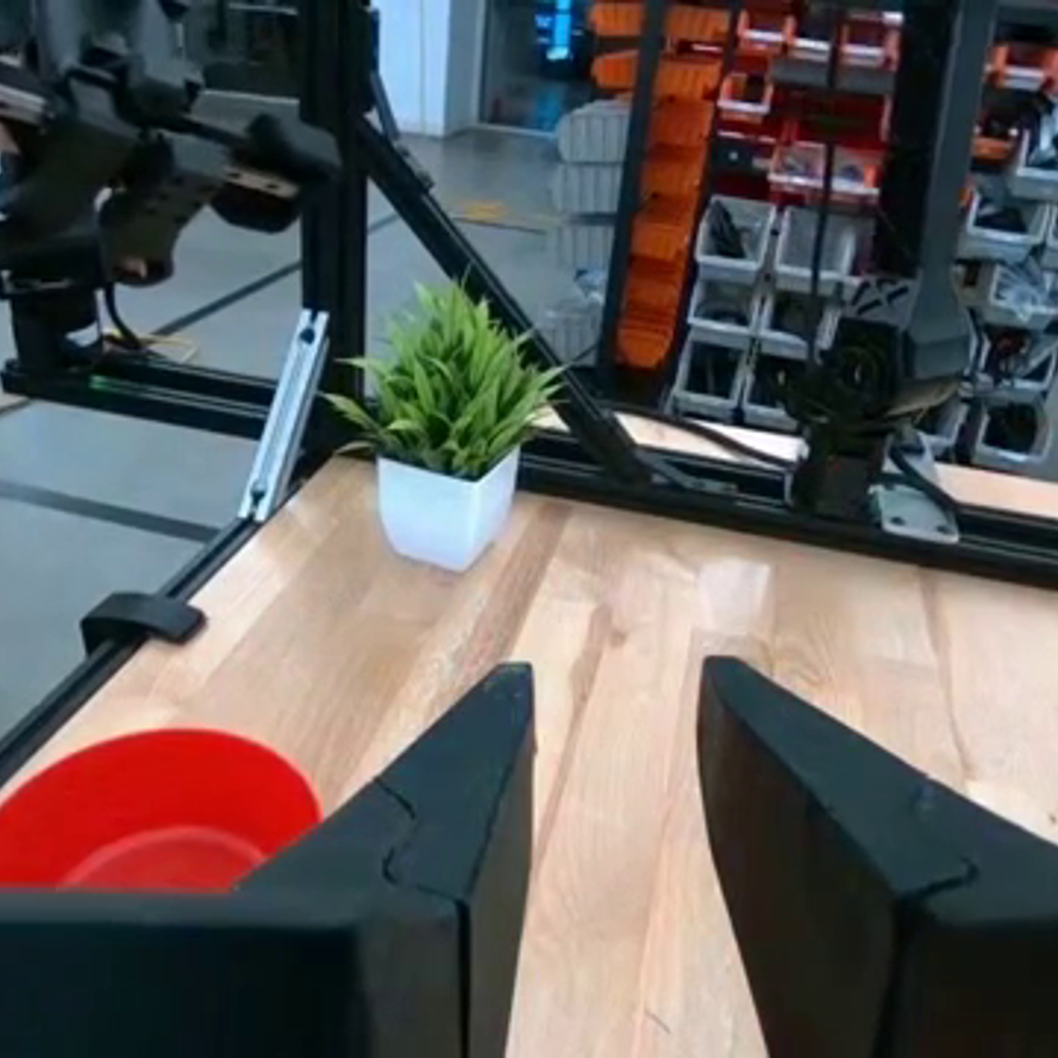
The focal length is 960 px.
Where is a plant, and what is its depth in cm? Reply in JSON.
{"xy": [462, 398], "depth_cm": 51.7}
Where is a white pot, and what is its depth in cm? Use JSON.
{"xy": [442, 512], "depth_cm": 55.7}
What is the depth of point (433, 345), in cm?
52.3
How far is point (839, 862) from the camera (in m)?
0.069
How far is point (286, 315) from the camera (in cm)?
316.6
